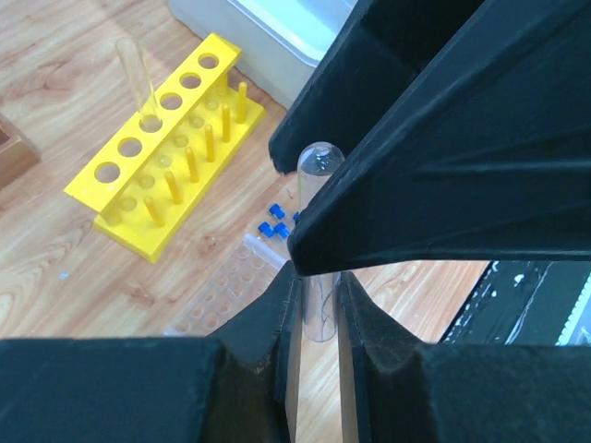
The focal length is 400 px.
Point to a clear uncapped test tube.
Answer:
[319,184]

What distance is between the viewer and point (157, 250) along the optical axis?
435 mm

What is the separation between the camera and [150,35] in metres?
0.54

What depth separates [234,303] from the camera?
43.4 centimetres

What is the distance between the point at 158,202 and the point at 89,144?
0.374ft

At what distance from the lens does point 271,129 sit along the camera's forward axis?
0.52 metres

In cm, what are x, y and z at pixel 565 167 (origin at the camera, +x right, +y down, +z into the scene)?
(5.0, -1.0, 7.0)

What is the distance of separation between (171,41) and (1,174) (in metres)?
0.26

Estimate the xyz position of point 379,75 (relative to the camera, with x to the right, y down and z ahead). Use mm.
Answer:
(24, -41, 111)

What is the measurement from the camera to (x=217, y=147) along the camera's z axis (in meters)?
0.48

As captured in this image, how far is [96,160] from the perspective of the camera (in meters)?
0.38

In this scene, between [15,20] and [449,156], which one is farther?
[15,20]

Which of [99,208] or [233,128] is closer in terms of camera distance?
[99,208]

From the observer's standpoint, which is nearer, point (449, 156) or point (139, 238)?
point (449, 156)

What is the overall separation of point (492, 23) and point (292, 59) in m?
0.38

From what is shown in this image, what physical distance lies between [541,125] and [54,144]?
517 mm

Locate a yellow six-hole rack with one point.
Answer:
[165,147]

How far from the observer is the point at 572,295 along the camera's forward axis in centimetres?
49.0

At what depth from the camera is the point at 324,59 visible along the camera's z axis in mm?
111
